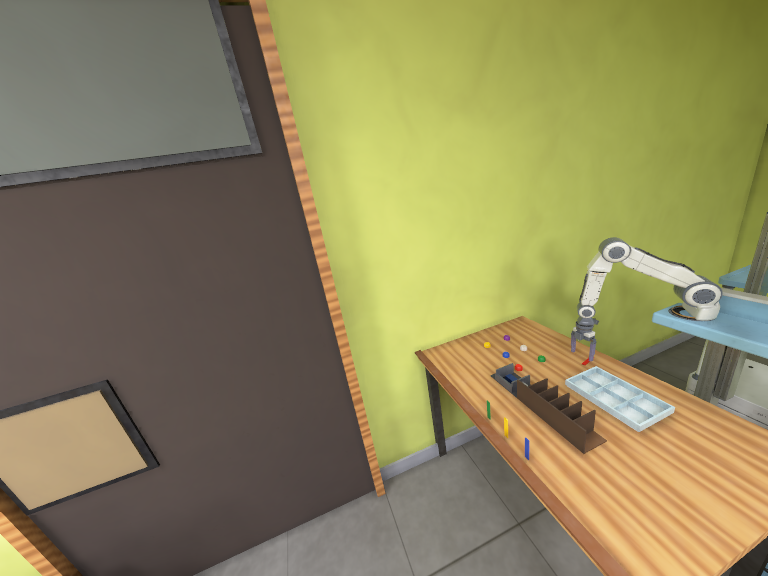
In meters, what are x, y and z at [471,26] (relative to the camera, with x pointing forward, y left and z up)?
(1.276, -0.406, 1.214)

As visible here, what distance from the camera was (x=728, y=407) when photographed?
1.29m

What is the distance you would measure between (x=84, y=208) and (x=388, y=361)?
1.45 m

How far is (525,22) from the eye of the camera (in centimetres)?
135.0

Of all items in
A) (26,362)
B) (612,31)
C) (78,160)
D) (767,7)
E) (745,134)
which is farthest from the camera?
(745,134)

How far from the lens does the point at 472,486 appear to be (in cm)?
166.7

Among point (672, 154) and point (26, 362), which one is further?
point (672, 154)

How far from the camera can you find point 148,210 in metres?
1.00

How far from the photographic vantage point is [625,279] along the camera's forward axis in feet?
6.99

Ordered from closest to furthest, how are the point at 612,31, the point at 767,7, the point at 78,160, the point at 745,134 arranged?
the point at 78,160 < the point at 612,31 < the point at 767,7 < the point at 745,134

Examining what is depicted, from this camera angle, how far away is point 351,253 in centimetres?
138.5

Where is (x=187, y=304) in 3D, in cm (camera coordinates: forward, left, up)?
(112.2, 80.2, -6.7)

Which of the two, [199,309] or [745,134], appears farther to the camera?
[745,134]

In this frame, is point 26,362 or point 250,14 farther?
point 26,362

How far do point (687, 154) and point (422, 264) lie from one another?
7.144ft

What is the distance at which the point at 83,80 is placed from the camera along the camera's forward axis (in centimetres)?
84.5

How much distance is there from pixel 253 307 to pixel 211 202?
0.45 m

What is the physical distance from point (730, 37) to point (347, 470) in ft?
12.12

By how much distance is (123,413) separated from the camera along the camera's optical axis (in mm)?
1145

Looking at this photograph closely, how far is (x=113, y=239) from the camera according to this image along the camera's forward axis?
0.99 m

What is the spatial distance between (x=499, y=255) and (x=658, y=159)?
138.6 centimetres

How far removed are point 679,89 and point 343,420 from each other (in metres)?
2.96

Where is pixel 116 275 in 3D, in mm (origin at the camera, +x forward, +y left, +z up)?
(1021, 994, 46)
